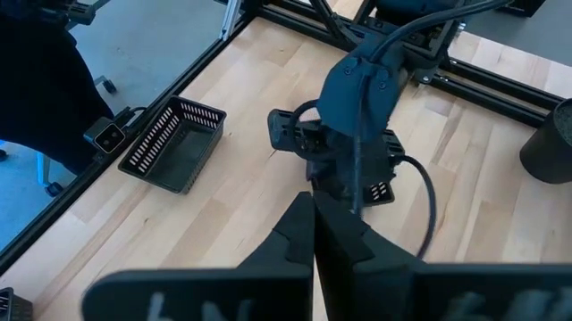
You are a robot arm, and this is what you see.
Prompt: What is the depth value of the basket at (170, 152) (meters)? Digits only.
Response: 0.508

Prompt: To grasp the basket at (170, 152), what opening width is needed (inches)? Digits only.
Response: 4.5

